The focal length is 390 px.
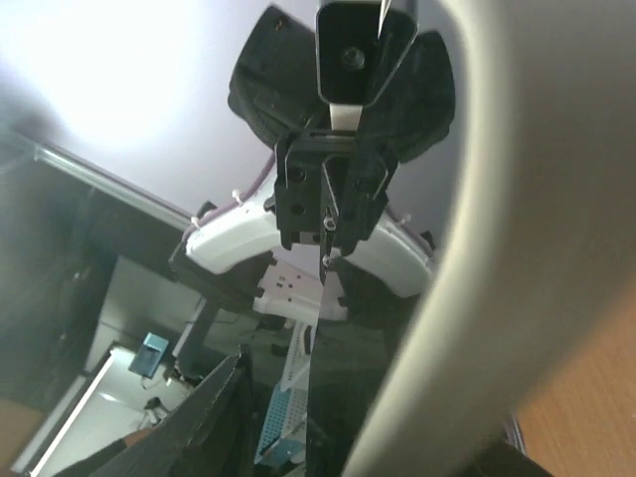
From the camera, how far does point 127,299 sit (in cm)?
334.7

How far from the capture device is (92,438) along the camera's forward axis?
339.5cm

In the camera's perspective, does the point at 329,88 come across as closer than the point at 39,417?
Yes

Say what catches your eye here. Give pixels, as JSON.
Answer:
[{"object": "case", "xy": [517, 248]}]

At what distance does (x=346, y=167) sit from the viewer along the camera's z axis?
156 mm

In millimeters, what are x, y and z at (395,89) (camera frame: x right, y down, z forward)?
(32, -59, 158)

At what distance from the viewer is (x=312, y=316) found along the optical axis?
0.51 metres

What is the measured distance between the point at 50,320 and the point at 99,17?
347.8cm

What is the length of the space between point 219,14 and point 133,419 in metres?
3.89

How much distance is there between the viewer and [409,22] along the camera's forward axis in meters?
0.13

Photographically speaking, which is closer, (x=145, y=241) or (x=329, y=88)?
(x=329, y=88)

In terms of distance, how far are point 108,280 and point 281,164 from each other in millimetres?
3559

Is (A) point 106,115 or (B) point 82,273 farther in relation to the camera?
(B) point 82,273

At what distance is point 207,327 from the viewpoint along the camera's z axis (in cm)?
96.4

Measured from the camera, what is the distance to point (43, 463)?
3.22 meters

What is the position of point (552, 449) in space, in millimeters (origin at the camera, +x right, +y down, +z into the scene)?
(253, 229, 413)

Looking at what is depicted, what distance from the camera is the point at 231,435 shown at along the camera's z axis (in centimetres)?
7.6

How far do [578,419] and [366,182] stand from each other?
41.2 cm
